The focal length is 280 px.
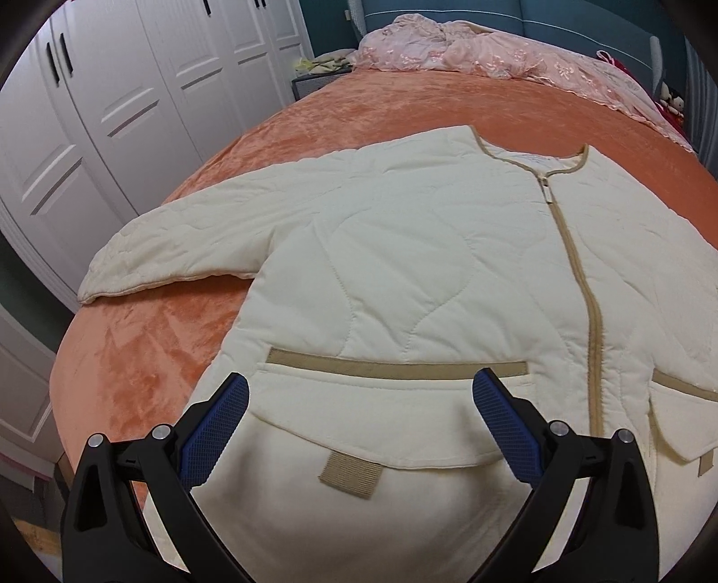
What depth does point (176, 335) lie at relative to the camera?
8.49 inches

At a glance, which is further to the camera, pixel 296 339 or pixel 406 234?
pixel 406 234

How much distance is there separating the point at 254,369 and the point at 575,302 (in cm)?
21.8

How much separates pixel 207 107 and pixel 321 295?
1325 mm

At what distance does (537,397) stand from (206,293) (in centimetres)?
28.1

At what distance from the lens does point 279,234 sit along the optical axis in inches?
8.72

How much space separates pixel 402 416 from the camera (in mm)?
129

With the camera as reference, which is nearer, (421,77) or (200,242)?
(200,242)

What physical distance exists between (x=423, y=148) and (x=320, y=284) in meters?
0.216

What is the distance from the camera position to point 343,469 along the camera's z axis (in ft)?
0.372

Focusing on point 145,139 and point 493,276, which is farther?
point 145,139

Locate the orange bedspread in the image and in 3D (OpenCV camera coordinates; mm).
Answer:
(135, 368), at (-215, 75, 195)

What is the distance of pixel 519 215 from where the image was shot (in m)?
0.208

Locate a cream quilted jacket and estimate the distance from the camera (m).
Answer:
(404, 278), 0.183 m

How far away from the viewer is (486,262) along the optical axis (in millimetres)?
180

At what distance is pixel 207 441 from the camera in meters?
0.072

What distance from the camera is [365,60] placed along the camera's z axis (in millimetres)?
967

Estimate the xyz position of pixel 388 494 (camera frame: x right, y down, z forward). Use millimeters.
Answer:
(14, 95, 103)

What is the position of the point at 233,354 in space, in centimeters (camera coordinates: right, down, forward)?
(-8.2, 4.1, 16.5)

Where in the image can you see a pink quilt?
(494, 58)
